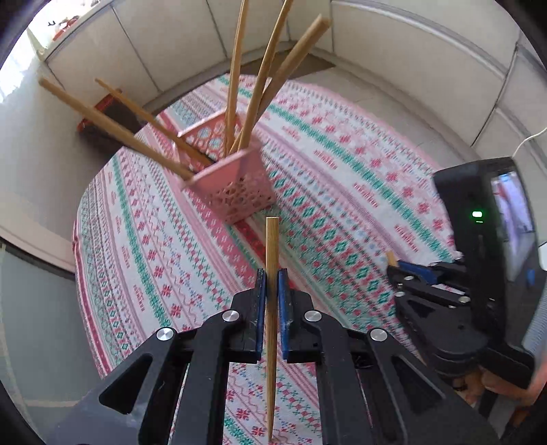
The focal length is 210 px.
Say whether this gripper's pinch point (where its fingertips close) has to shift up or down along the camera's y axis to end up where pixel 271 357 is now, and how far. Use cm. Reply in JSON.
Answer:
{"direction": "down", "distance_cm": 5.0}

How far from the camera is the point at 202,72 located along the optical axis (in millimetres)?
885

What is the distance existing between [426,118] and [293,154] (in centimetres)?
70.3

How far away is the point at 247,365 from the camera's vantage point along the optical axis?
0.18m

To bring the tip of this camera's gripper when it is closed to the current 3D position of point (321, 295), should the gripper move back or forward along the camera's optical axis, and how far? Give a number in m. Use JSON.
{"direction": "forward", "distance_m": 0.069}

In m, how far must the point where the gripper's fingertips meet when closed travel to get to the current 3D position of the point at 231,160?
0.10

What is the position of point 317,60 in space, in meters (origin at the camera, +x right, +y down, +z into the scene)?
(0.242, -0.891, 0.879)

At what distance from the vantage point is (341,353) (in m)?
0.06

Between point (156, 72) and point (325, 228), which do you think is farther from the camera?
point (156, 72)

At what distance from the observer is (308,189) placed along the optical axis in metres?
0.25

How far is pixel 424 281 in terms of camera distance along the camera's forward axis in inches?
5.31

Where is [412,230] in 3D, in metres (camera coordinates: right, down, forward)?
(0.162, 0.008, 0.207)

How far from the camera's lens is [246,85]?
0.38 metres

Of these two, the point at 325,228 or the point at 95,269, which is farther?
the point at 95,269

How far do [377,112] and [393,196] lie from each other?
2.028 ft

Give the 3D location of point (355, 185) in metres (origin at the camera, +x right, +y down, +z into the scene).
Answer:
(0.101, -0.047, 0.242)

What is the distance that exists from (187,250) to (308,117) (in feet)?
0.88

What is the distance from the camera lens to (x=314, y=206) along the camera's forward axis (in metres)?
0.24

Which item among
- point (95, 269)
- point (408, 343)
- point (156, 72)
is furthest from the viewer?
point (156, 72)

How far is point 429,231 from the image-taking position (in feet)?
0.66

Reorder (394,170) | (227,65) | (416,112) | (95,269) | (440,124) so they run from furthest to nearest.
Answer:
(227,65)
(416,112)
(440,124)
(95,269)
(394,170)

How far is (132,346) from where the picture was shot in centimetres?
20.1

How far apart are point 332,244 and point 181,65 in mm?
1145

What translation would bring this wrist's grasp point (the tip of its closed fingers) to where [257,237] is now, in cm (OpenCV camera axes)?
(-1.8, -1.9, 10.7)

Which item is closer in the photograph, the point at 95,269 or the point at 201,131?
the point at 201,131

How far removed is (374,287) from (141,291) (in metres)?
0.29

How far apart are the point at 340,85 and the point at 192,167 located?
0.87 m
